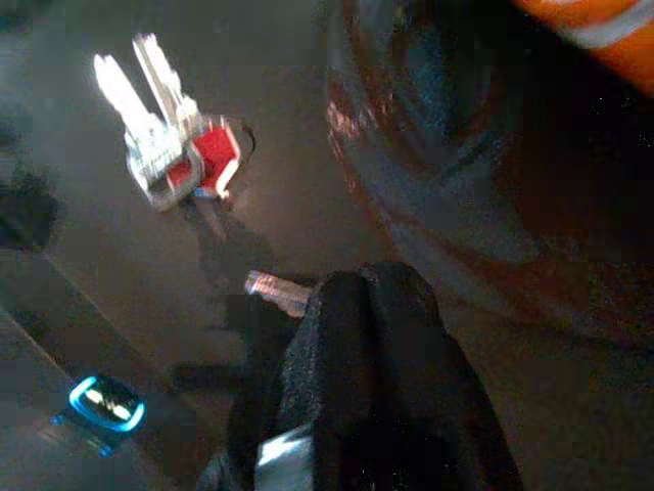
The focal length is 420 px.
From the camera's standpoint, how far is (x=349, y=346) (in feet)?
0.219

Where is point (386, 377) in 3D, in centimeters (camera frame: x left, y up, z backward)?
(-1.0, -2.1, -6.3)

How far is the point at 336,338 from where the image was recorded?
0.223ft

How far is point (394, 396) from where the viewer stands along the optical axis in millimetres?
61

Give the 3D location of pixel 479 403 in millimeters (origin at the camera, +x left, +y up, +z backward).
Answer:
(-23, -23, -59)

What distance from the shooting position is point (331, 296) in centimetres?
7.9

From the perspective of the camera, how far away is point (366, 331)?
0.232 ft

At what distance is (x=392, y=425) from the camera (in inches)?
2.29

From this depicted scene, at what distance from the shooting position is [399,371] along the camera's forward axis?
6.3cm

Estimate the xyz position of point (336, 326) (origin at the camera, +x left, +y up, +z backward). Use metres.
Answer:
(-0.002, -0.014, -0.070)

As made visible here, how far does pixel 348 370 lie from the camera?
2.46 inches

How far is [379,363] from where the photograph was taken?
2.57 inches
